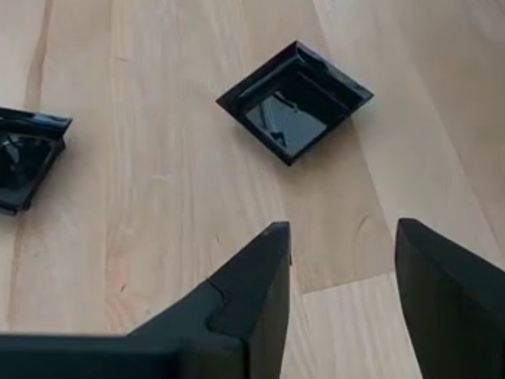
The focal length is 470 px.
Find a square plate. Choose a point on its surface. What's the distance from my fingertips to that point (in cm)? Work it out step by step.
Where the fingertips would meet: pixel (339, 240), depth ≈ 10.9 cm
Square plate: pixel (293, 101), depth ≈ 27.3 cm
Ahead = object depth - fingertip depth = 27.3 - 10.9 = 16.4 cm
Right of the fingertips ≈ -1.1 cm
Down from the fingertips ≈ -5.2 cm
Total distance = √(ahead² + right² + down²) = √(16.4² + (-1.1)² + (-5.2)²) = 17.2 cm
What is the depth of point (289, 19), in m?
0.315
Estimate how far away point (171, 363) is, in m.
0.034
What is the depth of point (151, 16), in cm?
33.3
